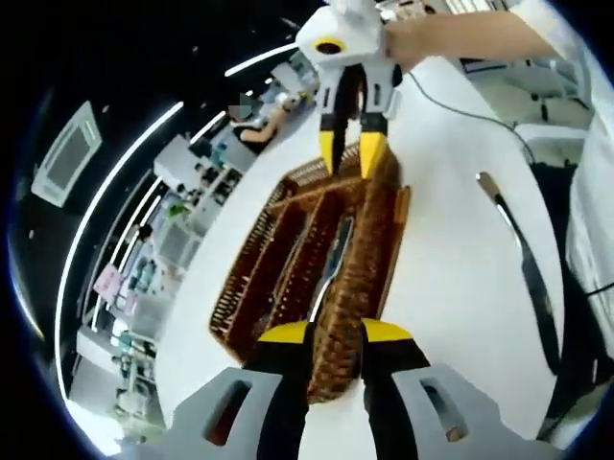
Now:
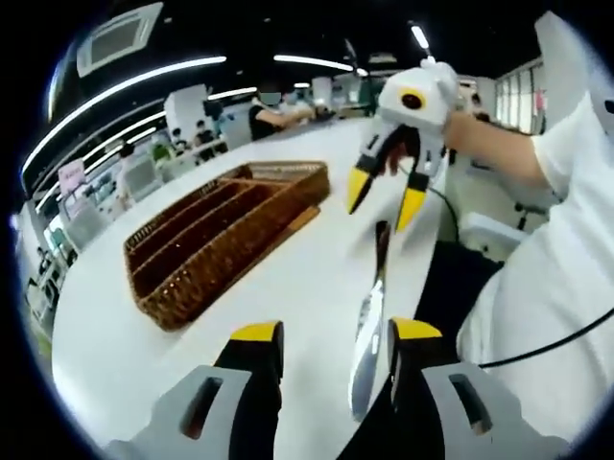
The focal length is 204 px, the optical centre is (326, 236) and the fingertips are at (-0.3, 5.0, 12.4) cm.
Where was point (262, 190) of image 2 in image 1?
[334, 196]
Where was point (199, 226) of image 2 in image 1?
[295, 273]
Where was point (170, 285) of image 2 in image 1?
[324, 363]
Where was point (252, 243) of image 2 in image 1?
[373, 261]
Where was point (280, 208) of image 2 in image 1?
[377, 206]
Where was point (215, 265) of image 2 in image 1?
[353, 310]
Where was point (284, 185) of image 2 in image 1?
[360, 179]
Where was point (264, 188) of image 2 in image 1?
[335, 193]
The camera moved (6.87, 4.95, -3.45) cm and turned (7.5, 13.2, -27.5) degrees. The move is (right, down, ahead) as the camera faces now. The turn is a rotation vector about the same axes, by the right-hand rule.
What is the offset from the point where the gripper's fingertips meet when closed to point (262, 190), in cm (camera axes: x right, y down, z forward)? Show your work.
Match in image 1: (334, 196)
Lens distortion: too large to triangulate
Estimated depth ≈ 31.8 cm
Right of the camera ≈ -10.6 cm
Down from the camera ≈ -7.6 cm
From the fingertips = (right, down, depth) − fingertips = (-10.6, -7.6, 31.8) − (-0.3, 5.0, 12.4) = (-10.3, -12.6, 19.4) cm
Would closing now pinch that exact spot? no
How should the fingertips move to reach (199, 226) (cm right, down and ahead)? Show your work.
Match in image 1: (295, 273)
Lens distortion: large, but it mostly cancels out here
Without the rotation = (295, 273) rotated by (-7.5, -13.2, 27.5) degrees = (222, 272)
Shift in y = 272 − 226 = 46 px
Pixels from centre = 272 − 236 = 36 px
Depth = (focal length × move down − pixels from centre × move ahead) ÷ shift = (204 × 4.95 − 36 × (-3.45)) ÷ 46 = (1009.8 − (-124.2)) ÷ 46 = 1134 ÷ 46 = 24.7 cm
Right of the camera ≈ -18.1 cm
Down from the camera ≈ -1.4 cm
From the fingertips = (right, down, depth) − fingertips = (-18.1, -1.4, 24.7) − (-0.3, 5.0, 12.4) = (-17.8, -6.4, 12.3) cm
Would closing now pinch that exact spot? no
